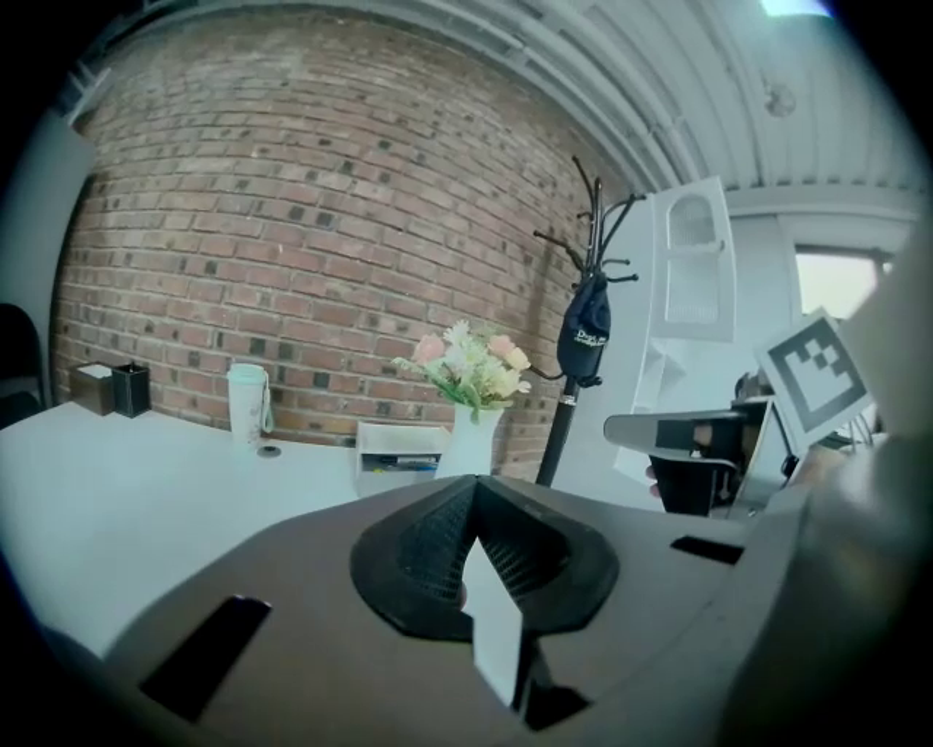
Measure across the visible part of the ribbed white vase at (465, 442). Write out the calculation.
Actual size ≈ 6.7 cm
Edge pixels: (450, 439), (491, 447)
Apparent size = √((491 - 450)² + (447 - 439)²) = 42 px
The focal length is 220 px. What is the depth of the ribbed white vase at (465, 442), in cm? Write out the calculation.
Depth = focal length · actual size / apparent size = 220 · 6.7 / 42 = 35.1 cm
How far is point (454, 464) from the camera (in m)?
0.336
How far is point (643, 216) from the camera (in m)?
0.674
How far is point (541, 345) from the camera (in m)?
0.837
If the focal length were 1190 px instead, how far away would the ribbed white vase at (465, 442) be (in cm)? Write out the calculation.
Depth = focal length · actual size / apparent size = 1190 · 6.7 / 42 = 189.8 cm
